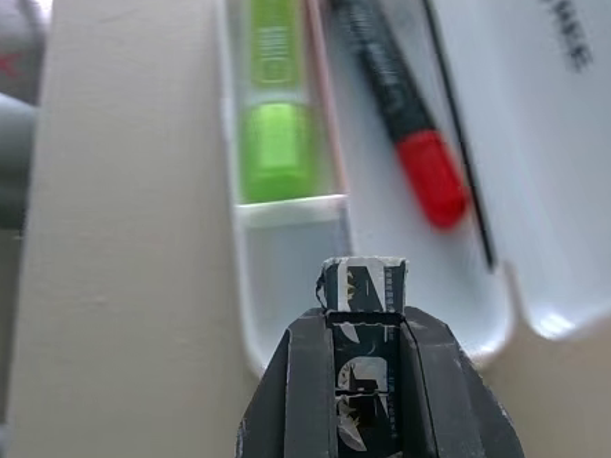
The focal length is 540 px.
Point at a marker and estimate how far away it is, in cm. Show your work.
Location: (433, 175)
Edge pixels: (377, 102), (416, 83)
Size in pixels = √((416 − 377)² + (102 − 83)²) = 43 px
Real size ≈ 1.4 cm
Distance from the camera = focal length × real size ÷ size in pixels = 540 × 1.4 ÷ 43 = 17.6 cm
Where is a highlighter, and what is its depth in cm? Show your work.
Location: (280, 168)
Edge pixels: (247, 84), (306, 84)
Size in pixels = 306 − 247 = 59 px
Real size ≈ 2.1 cm
Distance from the camera = focal length × real size ÷ size in pixels = 540 × 2.1 ÷ 59 = 19.2 cm
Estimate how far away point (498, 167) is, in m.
0.171
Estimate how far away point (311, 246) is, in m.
0.172
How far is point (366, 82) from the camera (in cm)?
19.5
